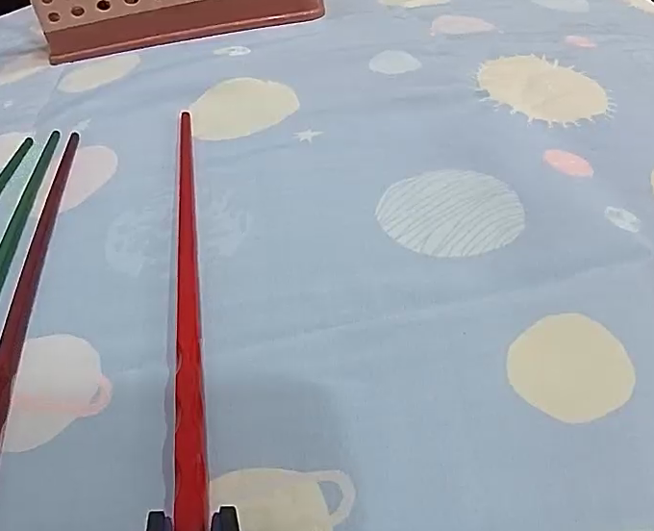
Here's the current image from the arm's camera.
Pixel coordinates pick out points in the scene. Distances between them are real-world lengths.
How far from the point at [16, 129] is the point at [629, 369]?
Roughly 11.8 inches.
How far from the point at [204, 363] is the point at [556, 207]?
Roughly 5.0 inches.
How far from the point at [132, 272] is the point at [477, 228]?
Roughly 4.4 inches.
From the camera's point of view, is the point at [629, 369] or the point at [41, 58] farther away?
The point at [41, 58].
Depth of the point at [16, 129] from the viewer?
Roughly 11.3 inches.
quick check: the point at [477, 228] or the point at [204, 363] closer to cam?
The point at [204, 363].
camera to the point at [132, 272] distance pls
Roughly 7.3 inches.
